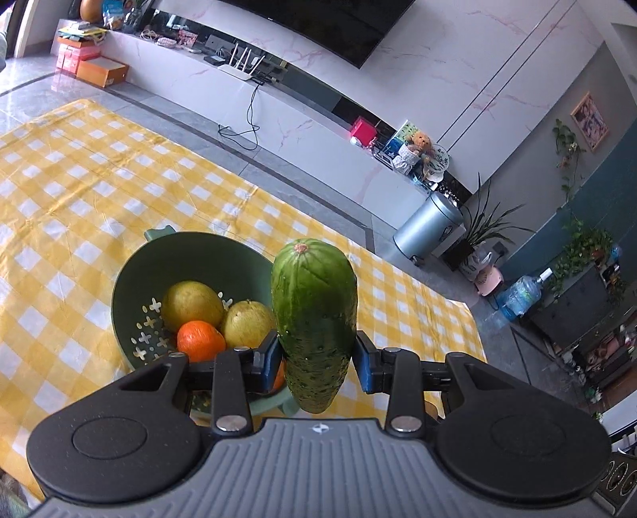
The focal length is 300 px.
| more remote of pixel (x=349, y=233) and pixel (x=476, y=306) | Pixel (x=476, y=306). |
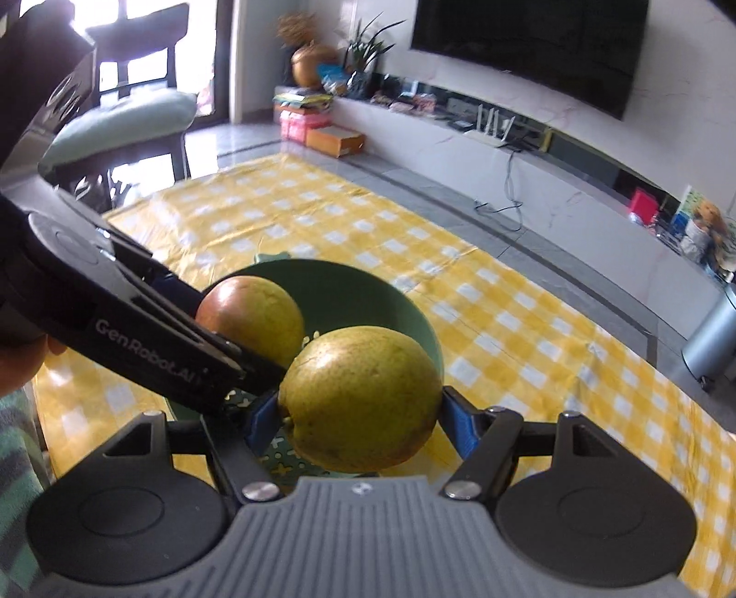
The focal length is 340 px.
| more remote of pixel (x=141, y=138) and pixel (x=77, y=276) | Pixel (x=141, y=138). |
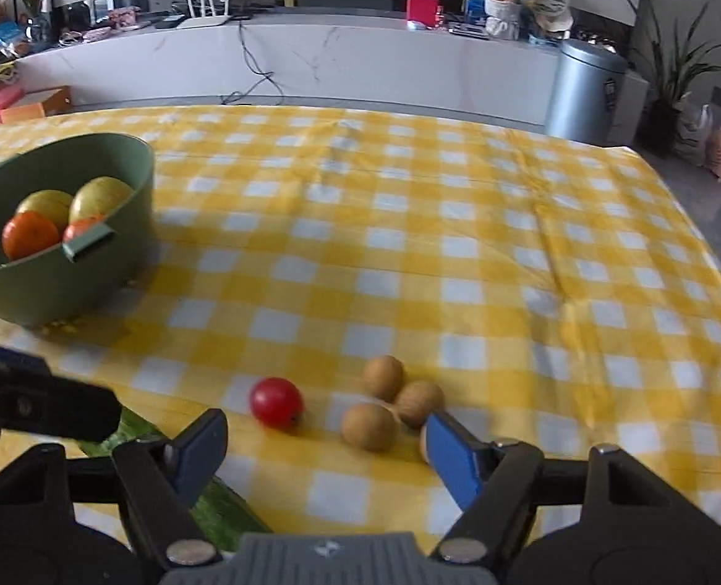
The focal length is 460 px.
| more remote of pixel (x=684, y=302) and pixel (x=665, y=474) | Pixel (x=684, y=302). |
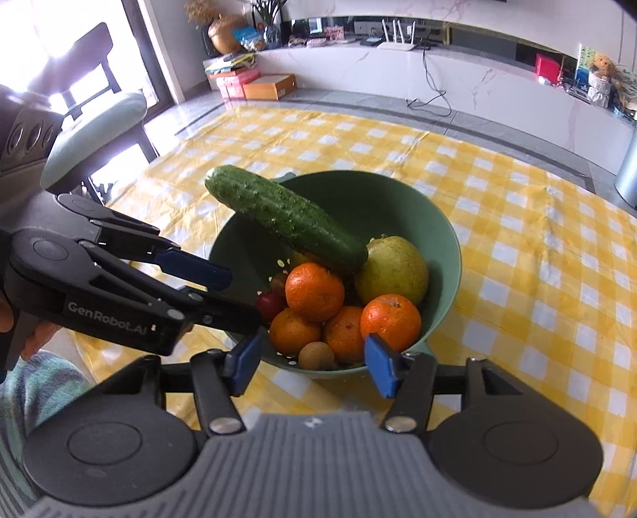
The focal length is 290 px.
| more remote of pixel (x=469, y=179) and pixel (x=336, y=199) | Pixel (x=469, y=179). |
